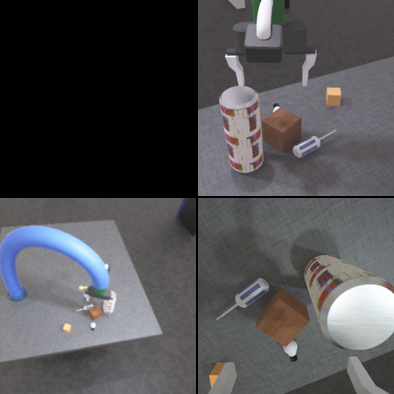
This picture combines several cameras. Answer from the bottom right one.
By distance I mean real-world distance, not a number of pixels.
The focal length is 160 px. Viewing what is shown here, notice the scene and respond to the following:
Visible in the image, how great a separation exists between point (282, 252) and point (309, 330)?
127 millimetres

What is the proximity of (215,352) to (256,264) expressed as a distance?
0.535 ft

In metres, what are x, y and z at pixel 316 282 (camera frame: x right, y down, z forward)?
(0.017, -0.011, 0.136)

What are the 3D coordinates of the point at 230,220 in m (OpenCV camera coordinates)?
(-0.081, -0.094, 0.200)

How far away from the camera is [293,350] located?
0.243 meters

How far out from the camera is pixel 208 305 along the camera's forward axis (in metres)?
0.238

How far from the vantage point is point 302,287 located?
0.761 ft

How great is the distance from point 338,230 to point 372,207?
48mm

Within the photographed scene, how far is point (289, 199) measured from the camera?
0.194 m

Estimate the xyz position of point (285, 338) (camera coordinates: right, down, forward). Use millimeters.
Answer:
(-13, 54, 204)

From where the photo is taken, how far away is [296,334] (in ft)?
0.664

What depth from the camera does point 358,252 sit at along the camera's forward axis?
0.217 metres

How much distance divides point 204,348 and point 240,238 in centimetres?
18.5

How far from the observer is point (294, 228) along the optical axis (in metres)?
0.205

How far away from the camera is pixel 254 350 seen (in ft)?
0.873

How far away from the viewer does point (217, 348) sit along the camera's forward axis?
26.3 cm
